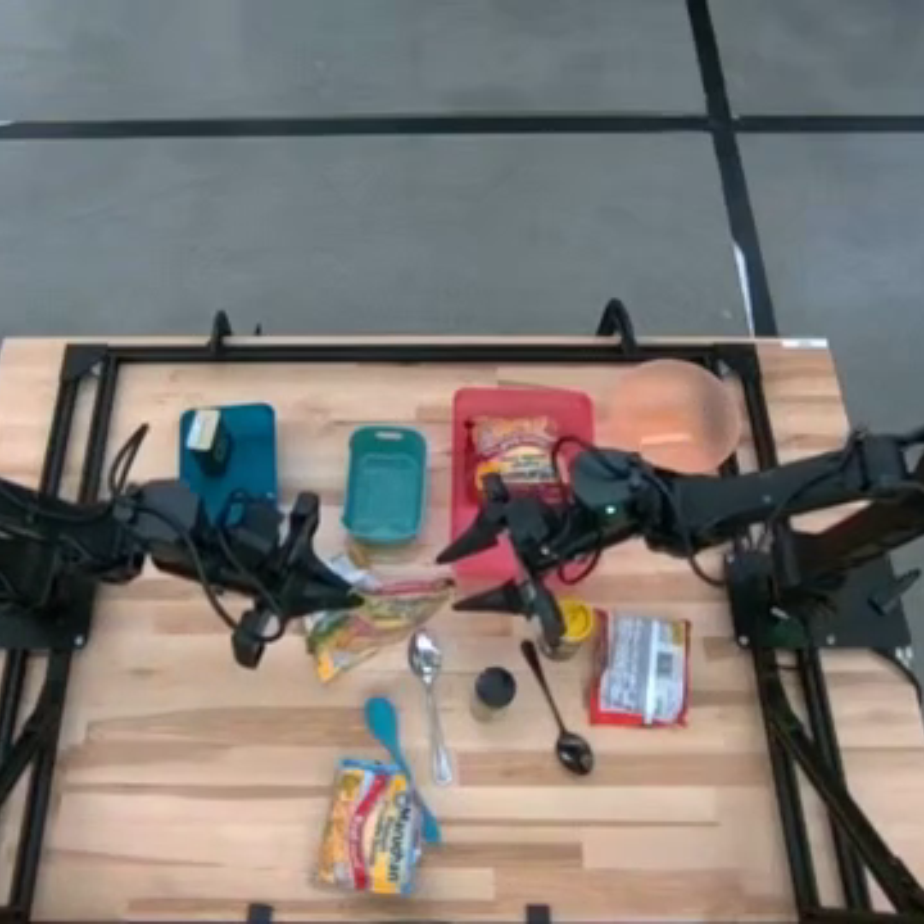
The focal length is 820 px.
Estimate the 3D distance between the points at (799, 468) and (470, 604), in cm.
33.0
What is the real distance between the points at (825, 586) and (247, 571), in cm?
61.5
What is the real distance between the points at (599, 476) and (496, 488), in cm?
13.2
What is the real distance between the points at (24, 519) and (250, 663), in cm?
24.1
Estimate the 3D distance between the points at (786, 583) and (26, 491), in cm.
78.6
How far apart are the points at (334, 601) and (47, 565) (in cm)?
36.4
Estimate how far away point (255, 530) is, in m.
0.73
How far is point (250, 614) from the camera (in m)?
0.73
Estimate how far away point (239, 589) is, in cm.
77.6
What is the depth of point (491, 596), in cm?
81.4
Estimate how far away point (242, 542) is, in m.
0.72
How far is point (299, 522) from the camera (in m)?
0.82
